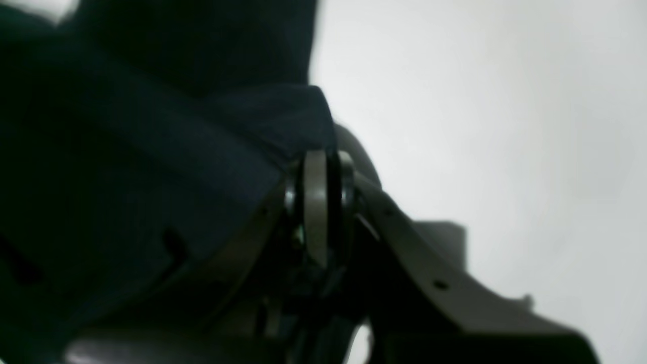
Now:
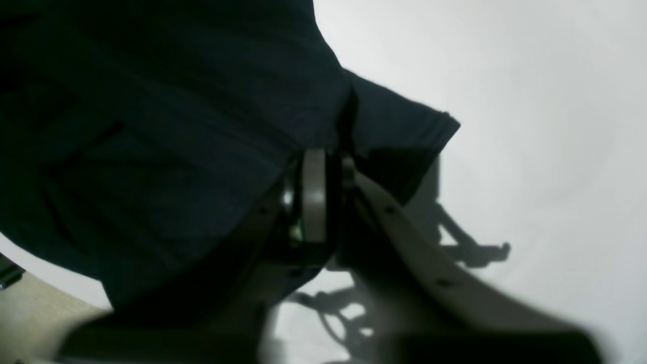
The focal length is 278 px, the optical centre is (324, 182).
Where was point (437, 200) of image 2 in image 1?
hidden
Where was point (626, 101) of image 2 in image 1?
[579, 243]
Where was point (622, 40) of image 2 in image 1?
[556, 193]
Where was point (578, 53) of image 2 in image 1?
[520, 208]
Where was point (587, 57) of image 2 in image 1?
[529, 210]
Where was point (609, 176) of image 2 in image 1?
[588, 313]
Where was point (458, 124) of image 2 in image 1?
hidden
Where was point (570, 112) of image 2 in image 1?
[530, 257]
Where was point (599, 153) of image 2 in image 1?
[570, 293]
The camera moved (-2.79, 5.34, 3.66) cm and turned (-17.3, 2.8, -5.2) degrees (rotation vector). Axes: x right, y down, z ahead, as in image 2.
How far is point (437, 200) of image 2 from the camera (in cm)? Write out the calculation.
Same point in image 1: hidden, so can't triangulate
Estimated depth ≈ 21.0 cm
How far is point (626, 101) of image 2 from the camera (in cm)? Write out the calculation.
Same point in image 1: (579, 243)
Lens distortion: too large to triangulate
Estimated depth ≈ 18.7 cm
